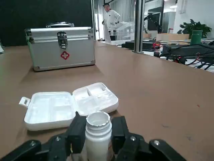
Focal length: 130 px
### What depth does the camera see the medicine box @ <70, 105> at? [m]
0.246m

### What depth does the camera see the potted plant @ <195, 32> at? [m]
0.827m

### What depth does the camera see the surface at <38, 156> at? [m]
0.090m

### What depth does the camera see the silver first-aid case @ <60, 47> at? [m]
0.497m

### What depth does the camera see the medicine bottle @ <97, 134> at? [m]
0.119m

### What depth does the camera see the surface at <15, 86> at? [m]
0.383m

